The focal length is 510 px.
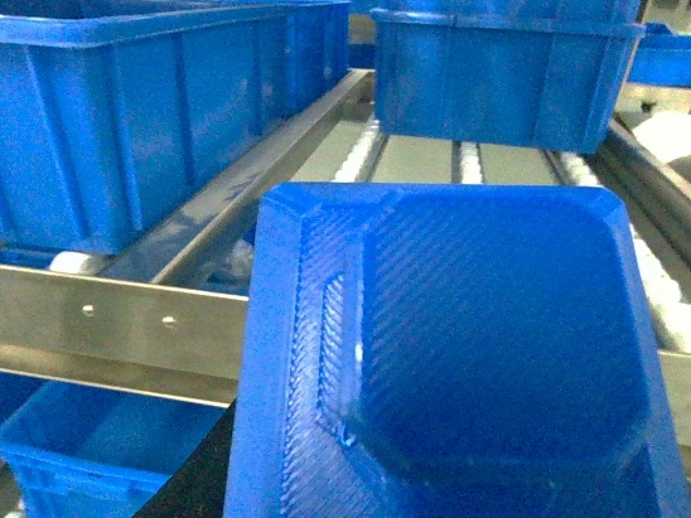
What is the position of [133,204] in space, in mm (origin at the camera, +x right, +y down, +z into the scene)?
(-165, -42, 405)

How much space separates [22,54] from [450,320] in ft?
1.21

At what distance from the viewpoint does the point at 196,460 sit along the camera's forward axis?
7.7cm

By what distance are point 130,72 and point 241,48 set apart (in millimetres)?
224

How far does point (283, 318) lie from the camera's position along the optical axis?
0.07 meters

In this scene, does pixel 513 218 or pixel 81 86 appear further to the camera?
pixel 81 86

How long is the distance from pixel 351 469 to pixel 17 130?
1.292ft

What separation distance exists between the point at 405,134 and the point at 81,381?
1.783ft

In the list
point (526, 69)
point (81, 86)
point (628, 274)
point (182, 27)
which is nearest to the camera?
point (628, 274)

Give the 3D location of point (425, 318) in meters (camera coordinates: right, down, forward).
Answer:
(0.010, 0.008, 0.066)

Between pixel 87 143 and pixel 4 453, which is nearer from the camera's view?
pixel 87 143

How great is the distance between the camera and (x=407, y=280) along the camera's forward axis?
2.69 inches

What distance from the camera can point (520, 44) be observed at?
25.76 inches

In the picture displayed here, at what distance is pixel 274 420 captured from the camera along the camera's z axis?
68 mm

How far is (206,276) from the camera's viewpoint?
1.321ft

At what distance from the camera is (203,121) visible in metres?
0.50

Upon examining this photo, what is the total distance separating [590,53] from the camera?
639mm

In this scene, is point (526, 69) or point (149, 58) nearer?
point (149, 58)

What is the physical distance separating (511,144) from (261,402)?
0.73 metres

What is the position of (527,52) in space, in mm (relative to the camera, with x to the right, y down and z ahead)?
(240, -273, 657)

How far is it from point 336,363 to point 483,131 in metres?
0.72

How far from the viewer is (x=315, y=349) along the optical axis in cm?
6.8

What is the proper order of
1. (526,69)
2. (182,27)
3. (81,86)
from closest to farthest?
(81,86)
(182,27)
(526,69)
